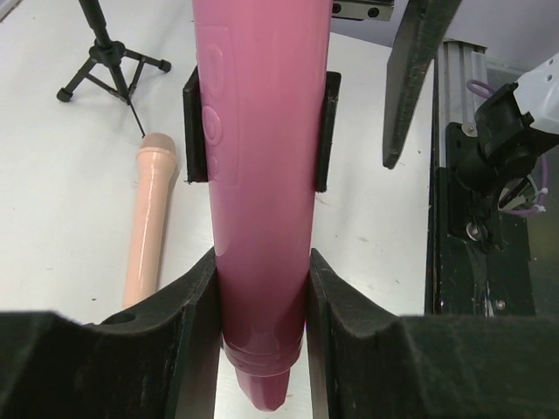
fingers to the black stand @ (x=107, y=52) forward along the gripper's axis = 32.7 cm
the black stand @ (x=107, y=52) left-right offset from the jaws = left by 20.2 cm
the peach microphone @ (x=155, y=157)/the pink microphone @ (x=263, y=48) closer to jaws = the pink microphone
